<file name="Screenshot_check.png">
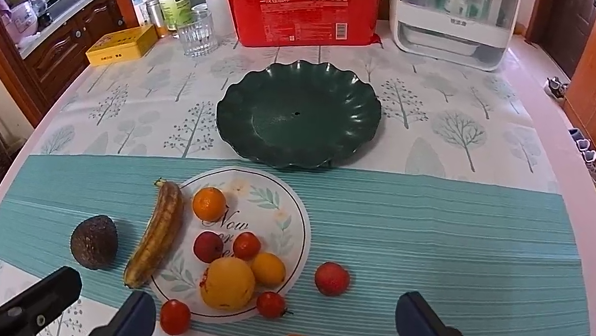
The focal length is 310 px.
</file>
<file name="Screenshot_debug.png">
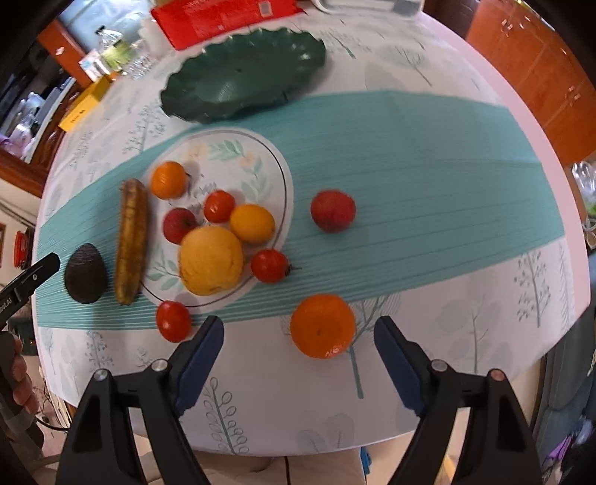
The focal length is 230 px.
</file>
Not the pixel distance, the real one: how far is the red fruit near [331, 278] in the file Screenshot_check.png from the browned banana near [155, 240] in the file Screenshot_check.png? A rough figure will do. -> Approximately 8 inches.
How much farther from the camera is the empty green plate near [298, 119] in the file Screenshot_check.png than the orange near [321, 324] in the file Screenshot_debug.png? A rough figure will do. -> 12 inches.
